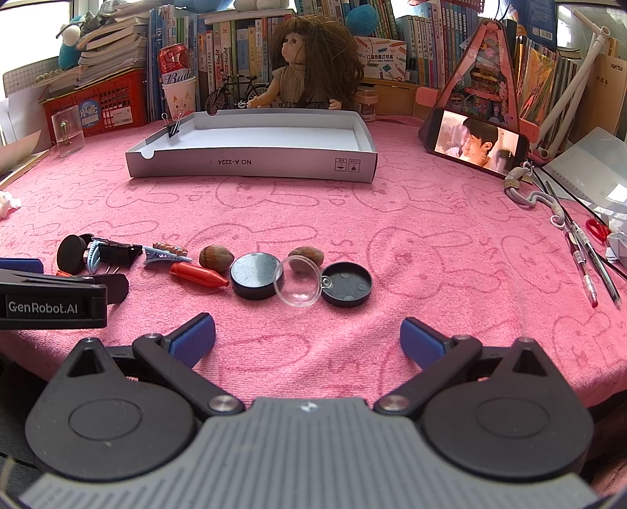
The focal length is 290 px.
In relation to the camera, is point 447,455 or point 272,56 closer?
point 447,455

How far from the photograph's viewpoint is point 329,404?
5.6cm

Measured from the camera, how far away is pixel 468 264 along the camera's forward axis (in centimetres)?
20.7

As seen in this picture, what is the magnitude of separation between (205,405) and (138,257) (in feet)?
0.614

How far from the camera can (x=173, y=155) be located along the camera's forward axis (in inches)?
11.71

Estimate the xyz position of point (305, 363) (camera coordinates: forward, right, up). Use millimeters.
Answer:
(143, -2, -59)

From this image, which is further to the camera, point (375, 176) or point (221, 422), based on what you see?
point (375, 176)

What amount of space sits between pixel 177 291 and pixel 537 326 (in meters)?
0.250

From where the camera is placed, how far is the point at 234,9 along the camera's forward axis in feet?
1.687

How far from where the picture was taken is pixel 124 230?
0.231 meters

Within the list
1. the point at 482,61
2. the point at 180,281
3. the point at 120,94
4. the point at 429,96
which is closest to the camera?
the point at 180,281

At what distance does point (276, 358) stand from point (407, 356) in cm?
7.0

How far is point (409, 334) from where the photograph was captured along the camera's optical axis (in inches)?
5.21

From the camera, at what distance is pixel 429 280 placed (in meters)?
0.193

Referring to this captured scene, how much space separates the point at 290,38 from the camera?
0.449 metres

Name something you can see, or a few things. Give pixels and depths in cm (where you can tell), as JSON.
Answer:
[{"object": "clear dome", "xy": [300, 287]}, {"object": "open black lid", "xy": [347, 284], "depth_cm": 18.2}, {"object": "black cap", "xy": [255, 276], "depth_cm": 17.9}]

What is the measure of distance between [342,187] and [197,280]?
18.3 cm

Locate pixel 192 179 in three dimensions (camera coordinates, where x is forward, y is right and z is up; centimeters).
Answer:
(30.8, -13.4, 8.0)
